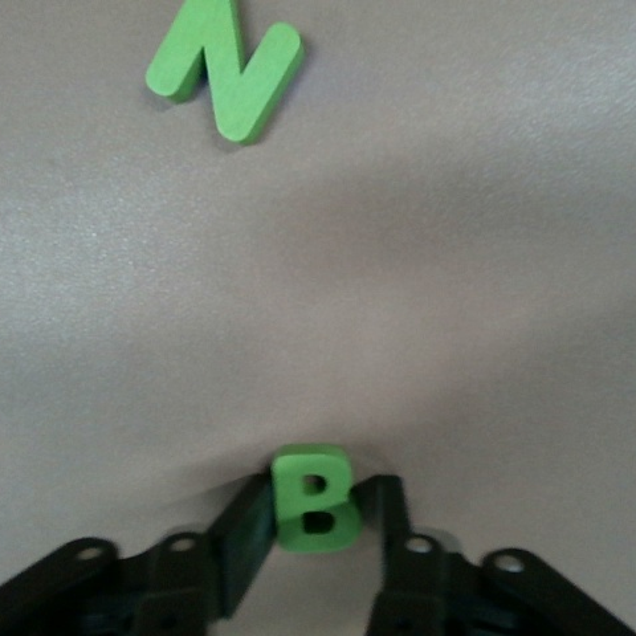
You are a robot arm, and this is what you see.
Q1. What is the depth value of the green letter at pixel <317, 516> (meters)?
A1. Estimated at 0.149 meters.

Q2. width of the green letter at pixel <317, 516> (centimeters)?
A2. Close to 2.0 centimeters.

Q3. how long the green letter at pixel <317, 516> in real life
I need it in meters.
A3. I'd guess 0.030 meters.

